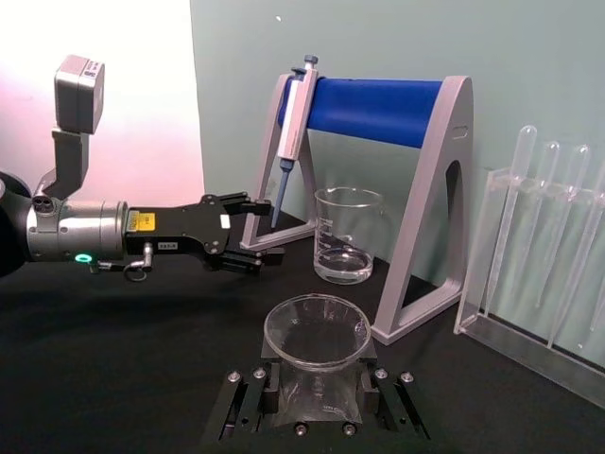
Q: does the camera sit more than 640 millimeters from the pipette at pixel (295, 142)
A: No.
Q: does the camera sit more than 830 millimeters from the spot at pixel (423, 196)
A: No.
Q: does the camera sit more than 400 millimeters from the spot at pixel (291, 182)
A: Yes.
